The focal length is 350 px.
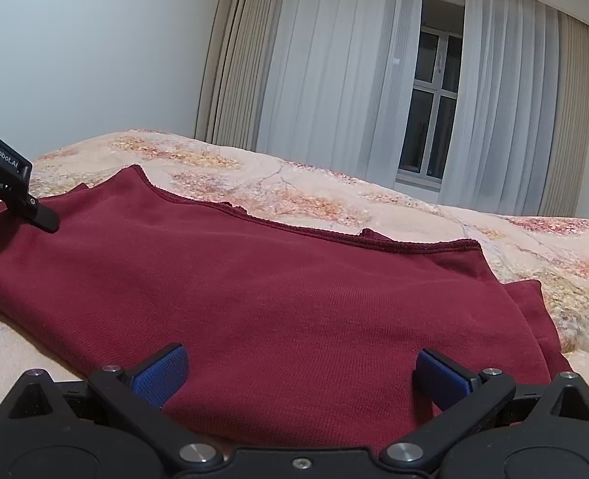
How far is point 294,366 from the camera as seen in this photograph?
0.134m

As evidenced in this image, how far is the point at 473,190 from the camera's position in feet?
8.167

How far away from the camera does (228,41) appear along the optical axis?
259.1cm

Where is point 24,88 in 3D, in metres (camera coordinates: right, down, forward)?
(-1.215, -0.709, 1.144)

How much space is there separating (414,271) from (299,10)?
2901 millimetres

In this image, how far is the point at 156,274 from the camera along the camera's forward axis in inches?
7.61

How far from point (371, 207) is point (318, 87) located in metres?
2.338

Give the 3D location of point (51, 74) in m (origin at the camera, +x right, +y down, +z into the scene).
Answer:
(-1.166, -0.817, 1.274)

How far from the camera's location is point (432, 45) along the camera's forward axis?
293.6cm

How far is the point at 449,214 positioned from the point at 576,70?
107.64 inches

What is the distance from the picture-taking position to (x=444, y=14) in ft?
8.078

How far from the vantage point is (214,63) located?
104.15 inches

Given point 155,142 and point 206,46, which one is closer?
point 155,142

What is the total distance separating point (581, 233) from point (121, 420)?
89.6cm

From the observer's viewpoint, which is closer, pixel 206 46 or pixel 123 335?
pixel 123 335

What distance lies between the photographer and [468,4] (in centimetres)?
213.5

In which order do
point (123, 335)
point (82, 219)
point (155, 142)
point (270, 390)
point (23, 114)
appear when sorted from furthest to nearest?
point (23, 114) > point (155, 142) > point (82, 219) > point (123, 335) > point (270, 390)

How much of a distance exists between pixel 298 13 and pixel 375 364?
3017 millimetres

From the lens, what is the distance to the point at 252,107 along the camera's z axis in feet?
8.861

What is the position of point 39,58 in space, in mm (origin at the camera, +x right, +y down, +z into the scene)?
(-1177, -864, 1164)

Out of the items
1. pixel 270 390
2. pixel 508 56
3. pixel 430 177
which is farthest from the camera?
pixel 430 177

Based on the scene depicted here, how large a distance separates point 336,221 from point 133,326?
384mm

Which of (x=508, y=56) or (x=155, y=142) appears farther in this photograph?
(x=508, y=56)
